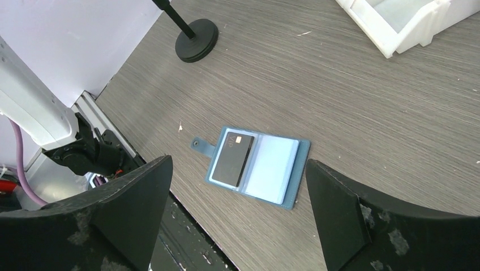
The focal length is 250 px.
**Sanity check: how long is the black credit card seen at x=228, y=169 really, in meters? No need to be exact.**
0.08 m.

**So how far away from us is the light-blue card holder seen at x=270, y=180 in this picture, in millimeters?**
356 mm.

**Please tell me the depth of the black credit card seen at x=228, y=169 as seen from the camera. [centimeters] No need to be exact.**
40 cm.

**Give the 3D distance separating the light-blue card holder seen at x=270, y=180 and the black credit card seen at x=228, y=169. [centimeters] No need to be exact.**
8 cm.

